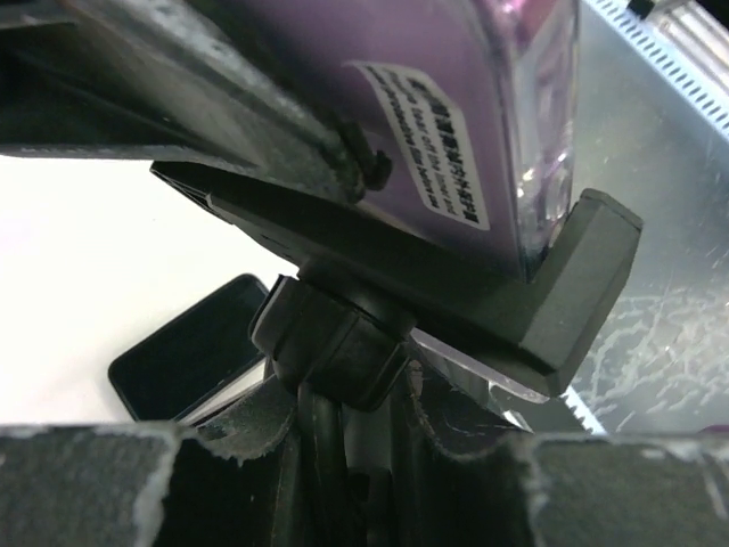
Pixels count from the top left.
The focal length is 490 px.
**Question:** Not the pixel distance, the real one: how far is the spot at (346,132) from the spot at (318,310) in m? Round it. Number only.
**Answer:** 0.04

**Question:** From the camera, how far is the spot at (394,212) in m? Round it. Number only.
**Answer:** 0.09

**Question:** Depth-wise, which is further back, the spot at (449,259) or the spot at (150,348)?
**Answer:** spot at (150,348)

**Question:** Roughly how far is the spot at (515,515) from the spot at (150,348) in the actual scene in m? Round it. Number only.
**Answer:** 0.44

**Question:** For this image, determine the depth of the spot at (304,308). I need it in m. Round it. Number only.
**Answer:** 0.10

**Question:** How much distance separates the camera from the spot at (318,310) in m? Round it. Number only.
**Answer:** 0.10

